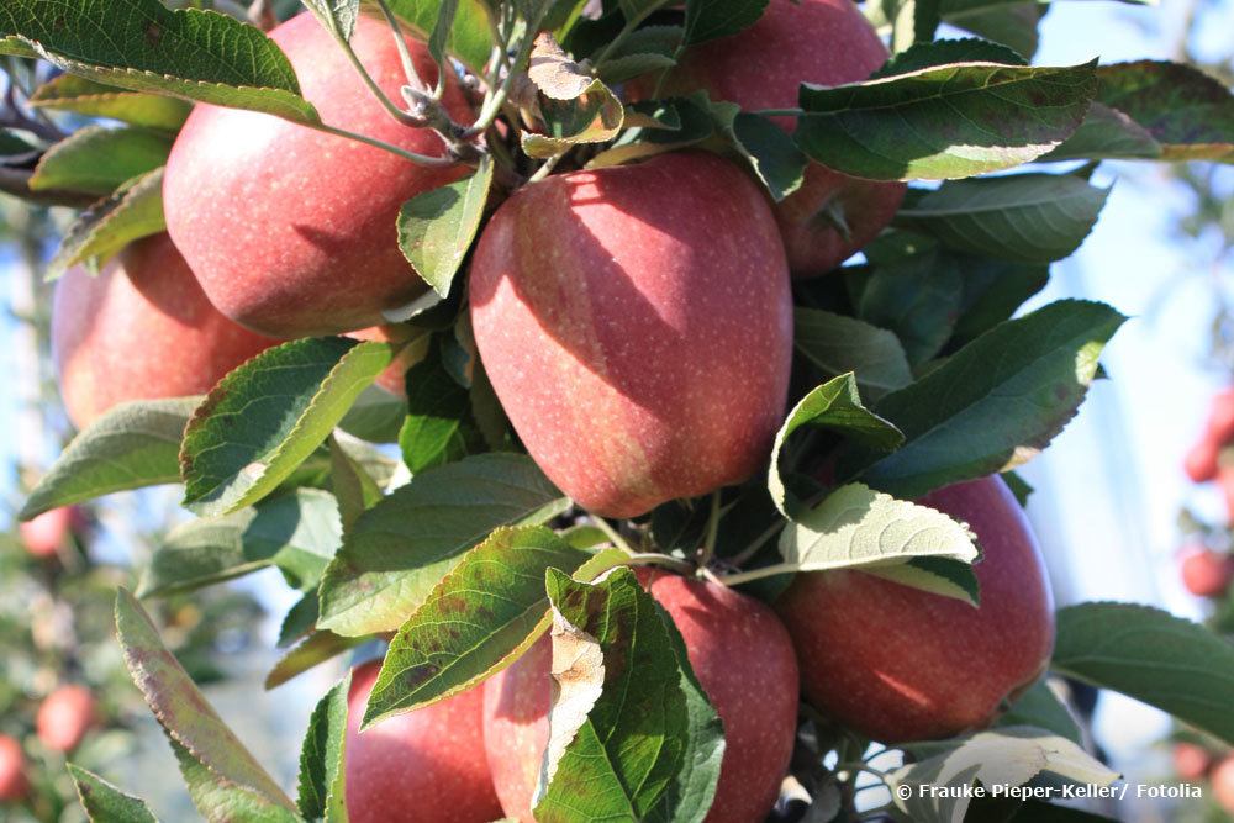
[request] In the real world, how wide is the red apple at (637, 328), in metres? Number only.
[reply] 0.079
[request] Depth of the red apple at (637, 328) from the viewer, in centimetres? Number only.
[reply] 43.7
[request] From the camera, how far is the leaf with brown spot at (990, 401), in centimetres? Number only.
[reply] 47.2
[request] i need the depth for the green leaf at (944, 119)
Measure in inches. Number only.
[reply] 17.5
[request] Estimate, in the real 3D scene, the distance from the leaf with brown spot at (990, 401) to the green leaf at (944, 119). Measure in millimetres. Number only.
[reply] 73
